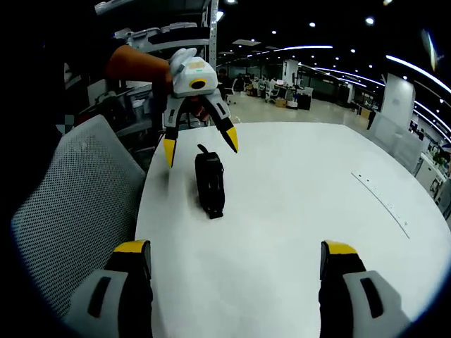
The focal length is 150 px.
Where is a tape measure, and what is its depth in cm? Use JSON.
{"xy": [209, 182], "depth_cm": 24.3}
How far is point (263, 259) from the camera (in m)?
0.19
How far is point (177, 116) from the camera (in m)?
0.24
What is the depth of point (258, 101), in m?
4.25
